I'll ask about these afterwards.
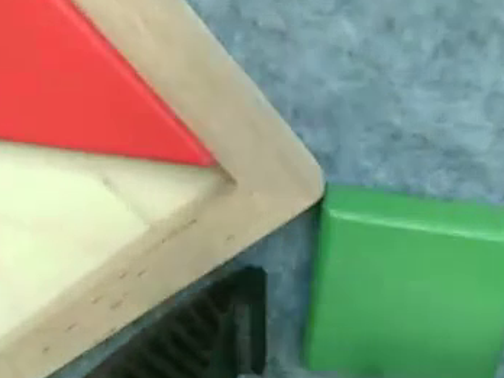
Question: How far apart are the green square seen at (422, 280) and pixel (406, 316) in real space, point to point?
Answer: Estimated: 0.8 centimeters.

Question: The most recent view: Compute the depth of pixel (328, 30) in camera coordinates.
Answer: It's 9.9 centimeters away.

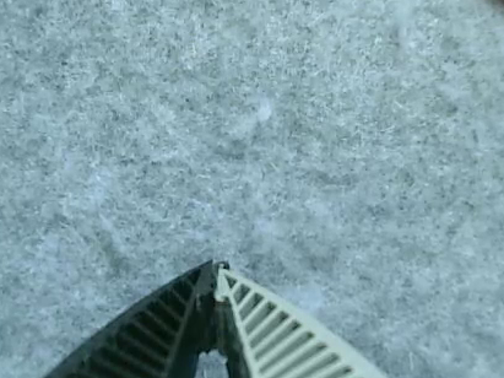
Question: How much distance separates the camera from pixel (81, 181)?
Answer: Pixel (81, 181) sits about 14.5 centimeters away.

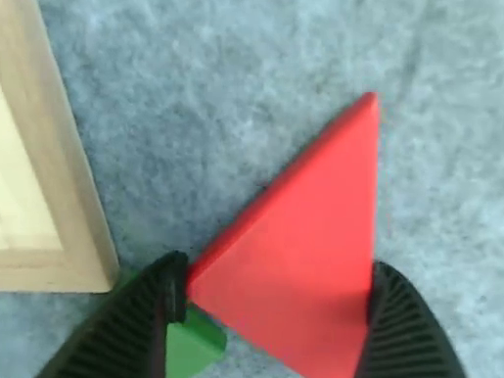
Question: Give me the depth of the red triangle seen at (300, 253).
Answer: Estimated at 10.5 centimeters.

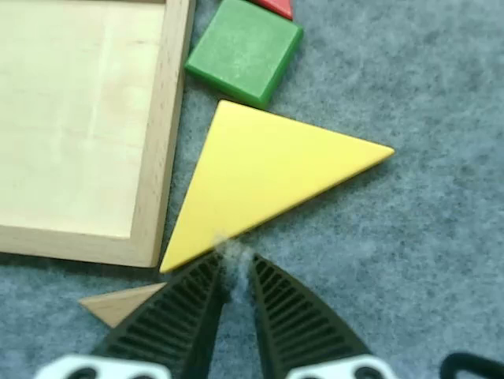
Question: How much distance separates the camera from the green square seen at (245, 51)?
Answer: Its depth is about 13.8 centimeters.

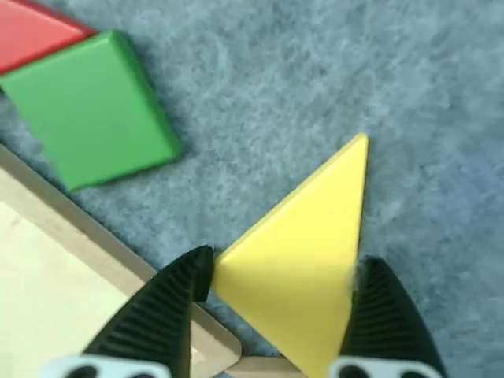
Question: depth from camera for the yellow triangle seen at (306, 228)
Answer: It's about 10.7 centimeters away.

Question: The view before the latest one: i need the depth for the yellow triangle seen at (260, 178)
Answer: About 13.0 centimeters from the camera.

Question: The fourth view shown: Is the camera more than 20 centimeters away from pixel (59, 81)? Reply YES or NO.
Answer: NO

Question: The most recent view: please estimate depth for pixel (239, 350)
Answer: It's roughly 13.5 centimeters from the lens.

